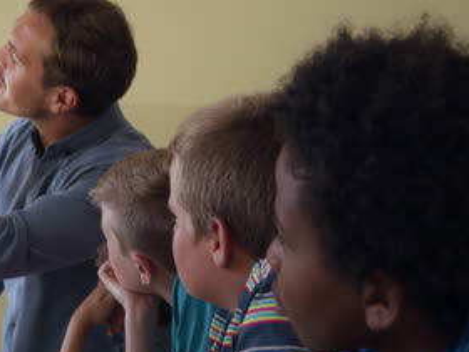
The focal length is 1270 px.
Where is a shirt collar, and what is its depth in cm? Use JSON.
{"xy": [86, 133], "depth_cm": 254.5}
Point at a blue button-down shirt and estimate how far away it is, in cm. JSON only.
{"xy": [37, 240], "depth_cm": 236.0}
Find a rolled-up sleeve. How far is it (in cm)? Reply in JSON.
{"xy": [24, 237], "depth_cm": 234.4}
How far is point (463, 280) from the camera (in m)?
1.53
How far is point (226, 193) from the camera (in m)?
1.87
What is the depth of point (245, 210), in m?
1.87
